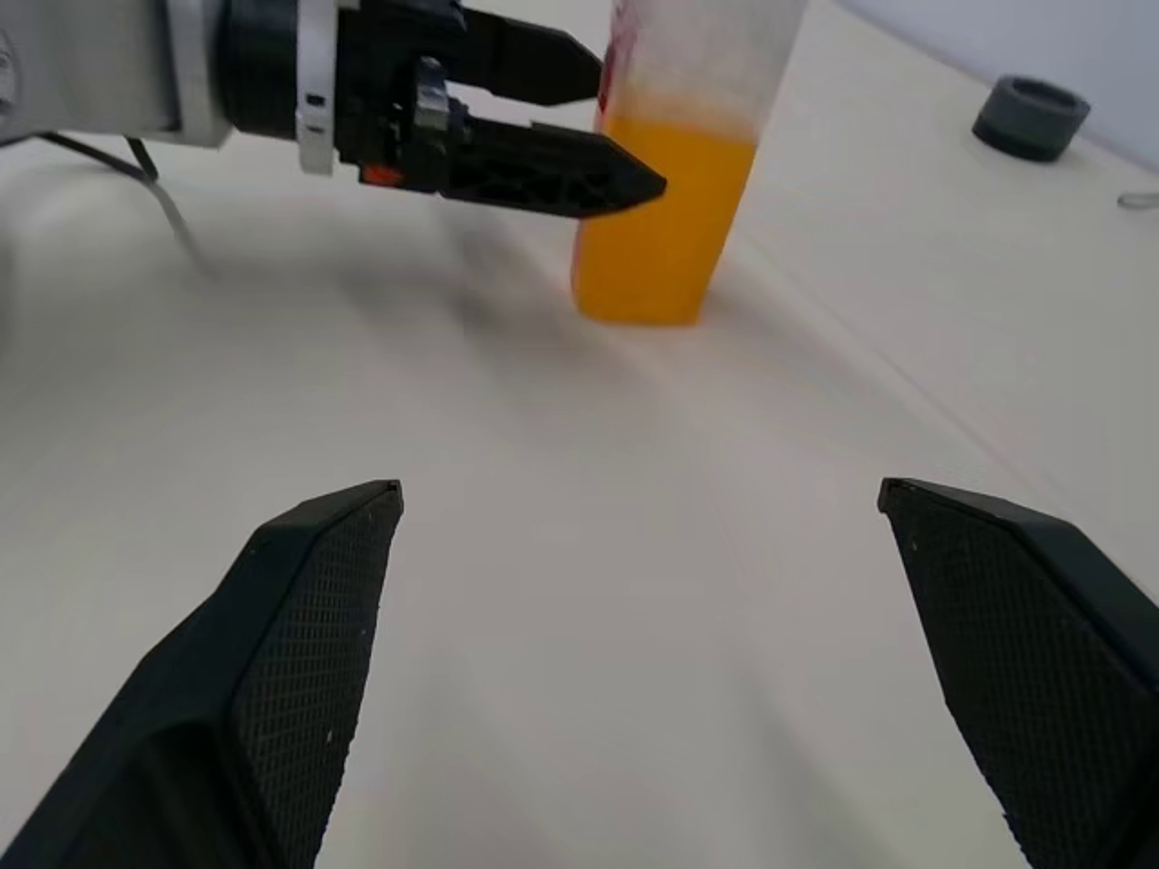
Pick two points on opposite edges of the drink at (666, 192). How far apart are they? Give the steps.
Actual size ≈ 7.9 cm
Endpoints: (637, 323), (682, 121)
Apparent size = √((682 - 637)² + (323 - 121)²) = 207 px
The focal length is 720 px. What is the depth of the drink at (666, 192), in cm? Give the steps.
Distance = focal length · actual size / apparent size = 720 · 7.9 / 207 = 27.5 cm
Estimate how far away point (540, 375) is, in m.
0.26
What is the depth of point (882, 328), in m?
0.32
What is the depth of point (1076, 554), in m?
0.07
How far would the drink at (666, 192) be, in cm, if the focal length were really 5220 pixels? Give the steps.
Distance = focal length · actual size / apparent size = 5220 · 7.9 / 207 = 199.2 cm
